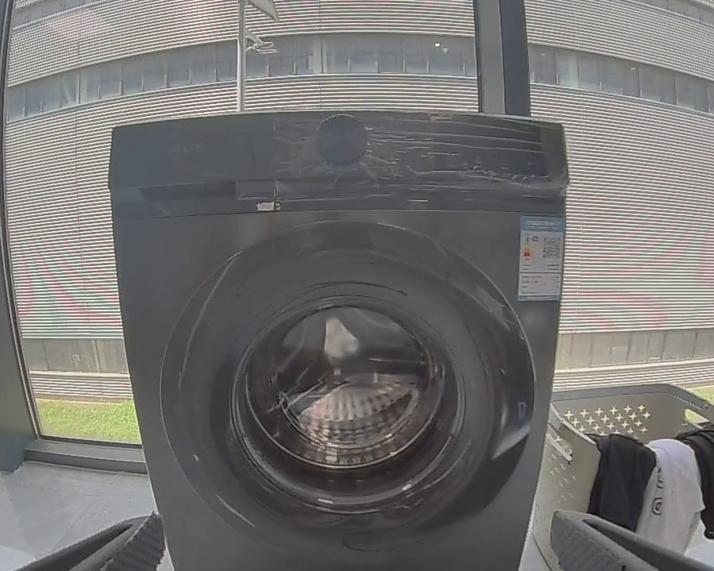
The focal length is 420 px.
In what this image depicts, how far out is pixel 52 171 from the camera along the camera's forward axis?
3.394 ft

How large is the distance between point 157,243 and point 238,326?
0.147 m

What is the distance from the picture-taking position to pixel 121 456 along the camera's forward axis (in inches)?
42.71

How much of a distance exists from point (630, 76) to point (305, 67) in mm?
906

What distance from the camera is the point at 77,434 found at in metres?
1.139

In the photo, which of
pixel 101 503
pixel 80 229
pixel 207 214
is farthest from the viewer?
pixel 80 229

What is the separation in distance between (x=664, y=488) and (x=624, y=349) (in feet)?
2.057

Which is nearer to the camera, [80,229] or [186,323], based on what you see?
[186,323]

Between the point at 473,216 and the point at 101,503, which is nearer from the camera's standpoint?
the point at 473,216

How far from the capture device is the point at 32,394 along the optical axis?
1120 millimetres

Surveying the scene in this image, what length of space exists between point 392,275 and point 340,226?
88 millimetres

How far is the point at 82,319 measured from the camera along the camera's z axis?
3.600 feet

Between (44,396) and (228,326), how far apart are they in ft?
3.639

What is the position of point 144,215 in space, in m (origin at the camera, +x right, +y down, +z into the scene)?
(-0.264, -0.090, 0.479)

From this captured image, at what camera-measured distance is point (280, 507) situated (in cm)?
55.0

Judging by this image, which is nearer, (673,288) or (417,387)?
(417,387)

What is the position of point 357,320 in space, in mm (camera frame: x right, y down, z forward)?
(1, 44, 524)

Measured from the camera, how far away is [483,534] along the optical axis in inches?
22.78

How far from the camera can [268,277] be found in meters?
0.503

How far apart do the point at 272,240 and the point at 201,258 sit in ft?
0.306

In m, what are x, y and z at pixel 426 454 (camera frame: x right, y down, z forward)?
(0.102, 0.244, 0.565)

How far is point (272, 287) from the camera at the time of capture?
506 millimetres

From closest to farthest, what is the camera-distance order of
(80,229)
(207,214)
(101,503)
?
(207,214), (101,503), (80,229)
